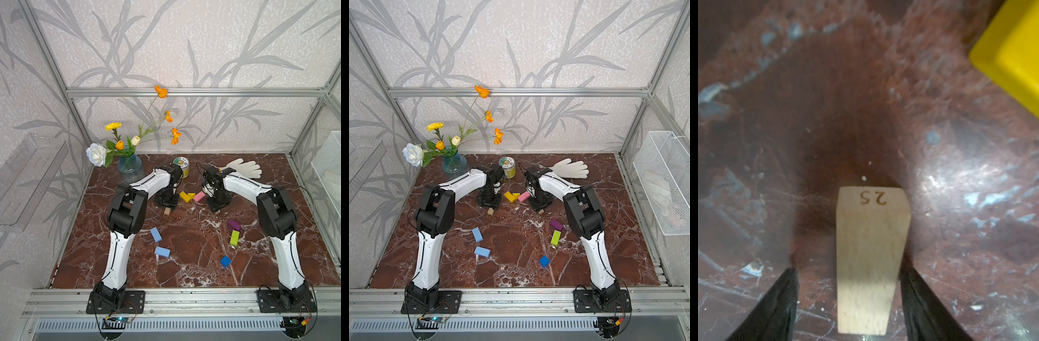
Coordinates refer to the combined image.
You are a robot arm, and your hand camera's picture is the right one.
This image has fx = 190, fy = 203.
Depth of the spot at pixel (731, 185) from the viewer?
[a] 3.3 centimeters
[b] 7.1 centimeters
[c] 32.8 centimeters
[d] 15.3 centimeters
[b] 7.1 centimeters
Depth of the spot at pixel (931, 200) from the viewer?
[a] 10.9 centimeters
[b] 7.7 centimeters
[b] 7.7 centimeters
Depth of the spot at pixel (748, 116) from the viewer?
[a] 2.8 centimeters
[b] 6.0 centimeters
[b] 6.0 centimeters
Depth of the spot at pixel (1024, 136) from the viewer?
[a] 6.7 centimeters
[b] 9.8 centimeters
[a] 6.7 centimeters
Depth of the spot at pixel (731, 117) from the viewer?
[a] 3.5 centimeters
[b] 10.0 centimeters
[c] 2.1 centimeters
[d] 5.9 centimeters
[d] 5.9 centimeters
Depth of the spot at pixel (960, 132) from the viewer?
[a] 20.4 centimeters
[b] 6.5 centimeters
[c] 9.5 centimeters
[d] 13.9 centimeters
[b] 6.5 centimeters
